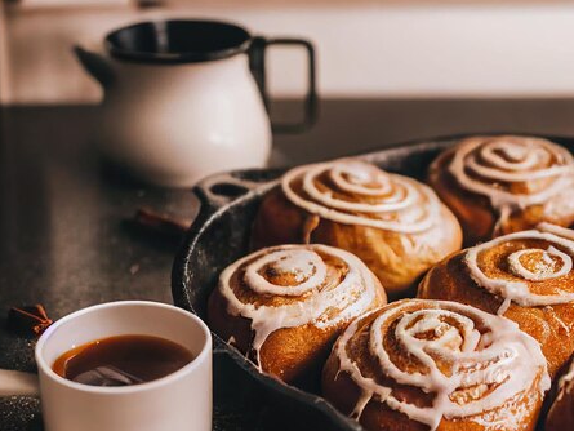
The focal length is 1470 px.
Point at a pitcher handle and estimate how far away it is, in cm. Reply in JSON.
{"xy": [263, 85], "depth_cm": 92.4}
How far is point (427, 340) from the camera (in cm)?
62.1
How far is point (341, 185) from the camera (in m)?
0.74
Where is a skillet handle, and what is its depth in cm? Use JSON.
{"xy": [222, 190], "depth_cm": 77.4}
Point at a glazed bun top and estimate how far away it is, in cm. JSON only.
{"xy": [439, 361], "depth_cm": 61.1}
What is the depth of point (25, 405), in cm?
66.8
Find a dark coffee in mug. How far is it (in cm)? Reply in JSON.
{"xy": [121, 360], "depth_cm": 59.6}
